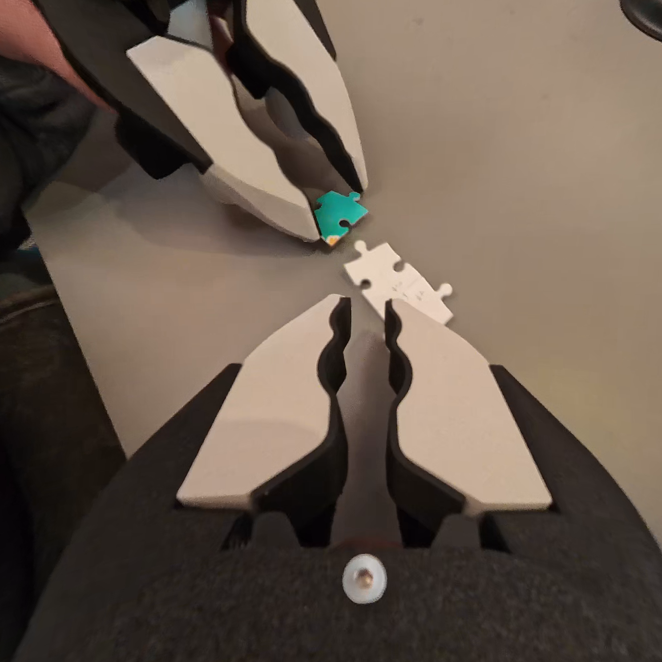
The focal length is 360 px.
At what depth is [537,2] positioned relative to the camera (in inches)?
8.56

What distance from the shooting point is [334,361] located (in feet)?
0.327

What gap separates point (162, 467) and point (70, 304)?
0.584 feet

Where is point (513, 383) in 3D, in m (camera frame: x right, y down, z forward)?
(0.046, 0.013, 0.084)

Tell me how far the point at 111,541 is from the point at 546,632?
0.209ft

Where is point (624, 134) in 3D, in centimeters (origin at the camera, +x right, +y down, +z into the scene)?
(15.7, -10.5, 17.5)

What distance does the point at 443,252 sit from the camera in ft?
0.573

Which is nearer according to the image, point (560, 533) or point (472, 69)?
point (560, 533)

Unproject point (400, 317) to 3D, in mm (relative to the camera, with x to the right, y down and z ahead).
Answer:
(23, -4, 111)

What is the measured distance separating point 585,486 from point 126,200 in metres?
0.256

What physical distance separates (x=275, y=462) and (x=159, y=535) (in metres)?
0.021

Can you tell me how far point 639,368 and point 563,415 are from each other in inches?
1.53

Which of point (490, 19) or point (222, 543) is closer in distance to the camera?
point (222, 543)

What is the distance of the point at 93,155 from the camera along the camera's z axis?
0.246 meters

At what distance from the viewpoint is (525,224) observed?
0.559 feet

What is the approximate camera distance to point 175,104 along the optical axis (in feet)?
0.449

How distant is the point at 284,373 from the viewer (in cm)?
9.2

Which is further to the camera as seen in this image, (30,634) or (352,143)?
(352,143)

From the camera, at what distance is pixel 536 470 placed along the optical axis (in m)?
0.064

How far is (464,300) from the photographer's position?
6.47 inches

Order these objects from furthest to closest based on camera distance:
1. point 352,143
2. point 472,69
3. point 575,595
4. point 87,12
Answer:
1. point 472,69
2. point 352,143
3. point 87,12
4. point 575,595

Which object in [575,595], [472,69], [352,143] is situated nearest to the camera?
[575,595]
